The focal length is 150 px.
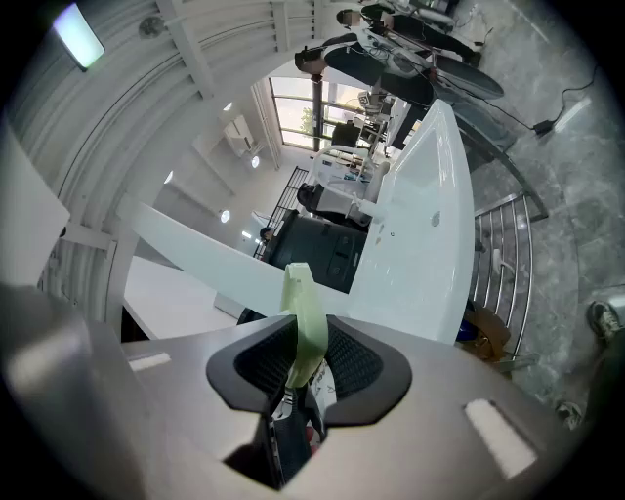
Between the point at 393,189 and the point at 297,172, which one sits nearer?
the point at 393,189

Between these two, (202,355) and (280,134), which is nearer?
(202,355)

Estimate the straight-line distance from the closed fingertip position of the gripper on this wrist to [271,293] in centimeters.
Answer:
56.5

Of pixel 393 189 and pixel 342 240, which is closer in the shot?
pixel 393 189

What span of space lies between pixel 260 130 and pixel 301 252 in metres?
6.594

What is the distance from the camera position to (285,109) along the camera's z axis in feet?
14.829

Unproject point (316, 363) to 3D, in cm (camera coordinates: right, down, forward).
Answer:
(0.2, 8.5, 9.0)

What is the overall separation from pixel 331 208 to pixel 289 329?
4.748 ft

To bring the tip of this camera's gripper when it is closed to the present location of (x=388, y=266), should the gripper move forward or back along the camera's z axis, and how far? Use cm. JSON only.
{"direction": "forward", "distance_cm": 40.8}

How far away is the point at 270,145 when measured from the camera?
5.765 m

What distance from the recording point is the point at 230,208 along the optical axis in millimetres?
6153

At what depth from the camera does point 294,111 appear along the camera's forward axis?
4.542m

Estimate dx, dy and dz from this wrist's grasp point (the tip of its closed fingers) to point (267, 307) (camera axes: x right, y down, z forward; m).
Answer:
(-0.197, 0.219, 0.501)

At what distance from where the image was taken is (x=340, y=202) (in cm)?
146.1

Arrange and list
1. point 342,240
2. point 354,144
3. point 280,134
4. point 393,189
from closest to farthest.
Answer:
point 393,189 → point 342,240 → point 354,144 → point 280,134

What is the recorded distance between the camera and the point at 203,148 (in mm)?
3933

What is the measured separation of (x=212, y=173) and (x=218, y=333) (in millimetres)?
6867

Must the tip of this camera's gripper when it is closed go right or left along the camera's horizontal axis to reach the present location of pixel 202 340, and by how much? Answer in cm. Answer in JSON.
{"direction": "left", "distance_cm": 4.7}

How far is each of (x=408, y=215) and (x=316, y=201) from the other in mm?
1129

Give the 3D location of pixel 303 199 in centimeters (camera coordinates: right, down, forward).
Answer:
(-11.0, -49.2, 155.0)

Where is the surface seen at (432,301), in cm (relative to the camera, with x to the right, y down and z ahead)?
(31.2, 14.7, 31.4)

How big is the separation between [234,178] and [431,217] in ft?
24.535

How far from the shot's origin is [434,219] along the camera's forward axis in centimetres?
46.6

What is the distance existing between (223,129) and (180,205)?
125.77 inches

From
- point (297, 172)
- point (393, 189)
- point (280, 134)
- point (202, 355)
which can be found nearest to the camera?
point (202, 355)

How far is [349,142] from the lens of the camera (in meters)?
2.475

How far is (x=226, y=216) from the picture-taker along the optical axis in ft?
19.353
